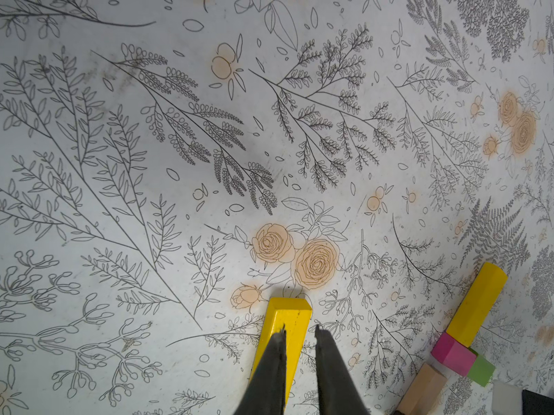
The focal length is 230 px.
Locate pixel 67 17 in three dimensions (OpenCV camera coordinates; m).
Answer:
(-0.091, -0.078, 0.111)

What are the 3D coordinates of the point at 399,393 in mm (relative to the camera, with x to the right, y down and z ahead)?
(139, 196, 252)

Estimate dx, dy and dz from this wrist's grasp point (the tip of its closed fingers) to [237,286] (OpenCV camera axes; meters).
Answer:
(-0.035, 0.000, 0.068)

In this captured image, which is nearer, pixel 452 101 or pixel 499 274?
pixel 452 101

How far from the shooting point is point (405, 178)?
19.1cm

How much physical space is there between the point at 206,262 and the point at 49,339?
0.085 m

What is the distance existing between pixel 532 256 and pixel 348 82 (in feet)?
1.165

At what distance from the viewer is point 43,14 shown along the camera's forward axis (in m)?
0.109

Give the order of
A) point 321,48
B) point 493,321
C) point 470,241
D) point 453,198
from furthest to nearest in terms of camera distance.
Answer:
point 493,321 > point 470,241 > point 453,198 > point 321,48

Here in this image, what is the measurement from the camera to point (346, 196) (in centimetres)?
17.6

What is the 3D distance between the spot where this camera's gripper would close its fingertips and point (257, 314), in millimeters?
83

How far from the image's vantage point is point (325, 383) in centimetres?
6.5

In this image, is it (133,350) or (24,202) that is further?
(133,350)

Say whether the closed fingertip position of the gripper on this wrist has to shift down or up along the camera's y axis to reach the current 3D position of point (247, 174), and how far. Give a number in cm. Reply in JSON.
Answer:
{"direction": "up", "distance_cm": 7.0}

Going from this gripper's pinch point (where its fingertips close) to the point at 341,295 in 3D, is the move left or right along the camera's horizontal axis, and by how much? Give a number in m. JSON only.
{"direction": "right", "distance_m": 0.047}

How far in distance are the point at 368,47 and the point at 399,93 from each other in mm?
40

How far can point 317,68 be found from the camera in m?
0.149

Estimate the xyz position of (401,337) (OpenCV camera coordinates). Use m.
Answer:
(0.130, 0.126, 0.232)

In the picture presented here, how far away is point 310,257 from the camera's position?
177 mm

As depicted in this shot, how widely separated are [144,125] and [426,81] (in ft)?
0.658

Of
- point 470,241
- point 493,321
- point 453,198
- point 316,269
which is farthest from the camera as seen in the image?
point 493,321

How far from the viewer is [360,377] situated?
224mm

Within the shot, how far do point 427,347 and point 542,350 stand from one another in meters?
0.321

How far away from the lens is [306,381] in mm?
201

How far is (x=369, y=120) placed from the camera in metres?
0.169

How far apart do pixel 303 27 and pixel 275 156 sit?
0.244 ft

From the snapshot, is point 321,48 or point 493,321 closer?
point 321,48
